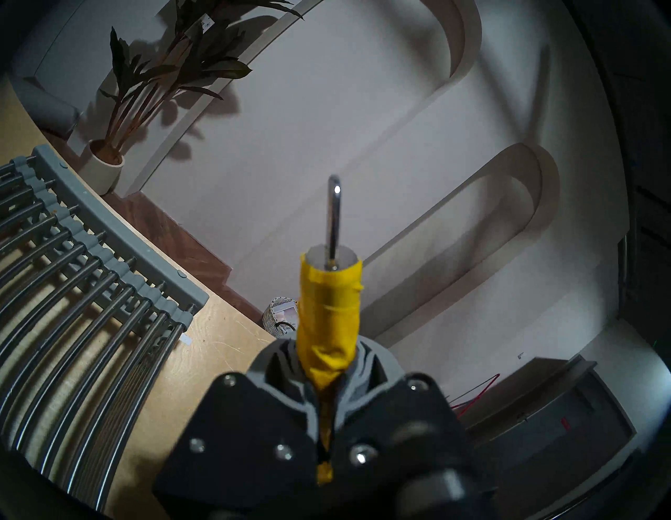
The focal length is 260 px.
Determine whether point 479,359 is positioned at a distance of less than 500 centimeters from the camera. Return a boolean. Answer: true
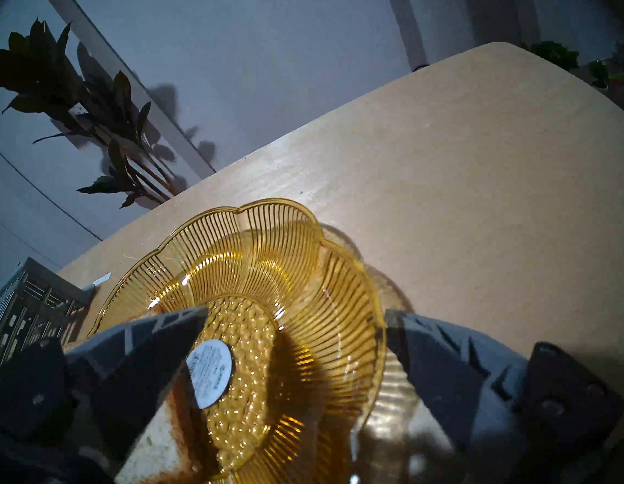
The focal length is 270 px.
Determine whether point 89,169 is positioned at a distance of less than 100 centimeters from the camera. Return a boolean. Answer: false
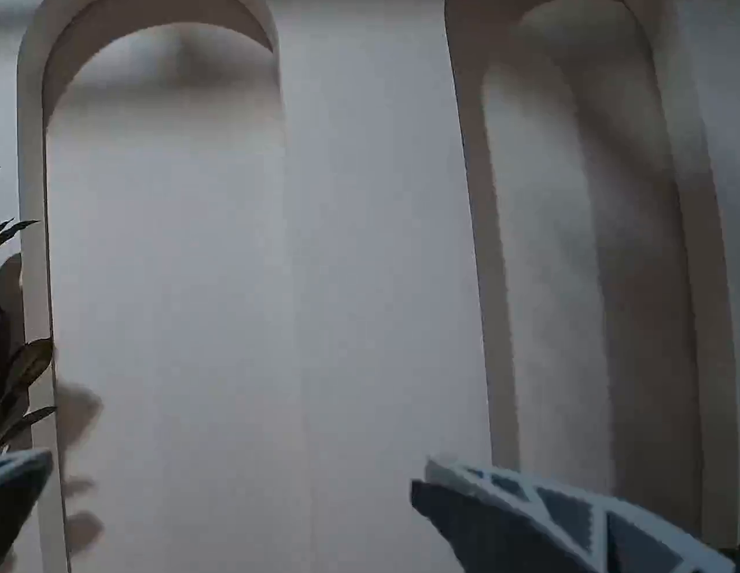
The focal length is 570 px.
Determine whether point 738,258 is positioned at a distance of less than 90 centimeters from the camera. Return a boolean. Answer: false
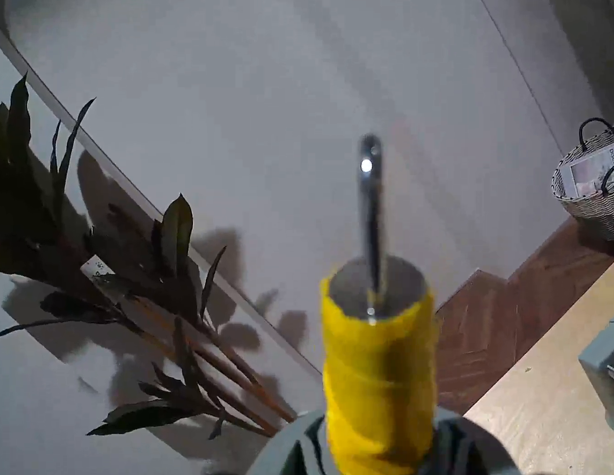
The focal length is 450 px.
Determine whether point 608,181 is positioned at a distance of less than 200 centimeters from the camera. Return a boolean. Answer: true
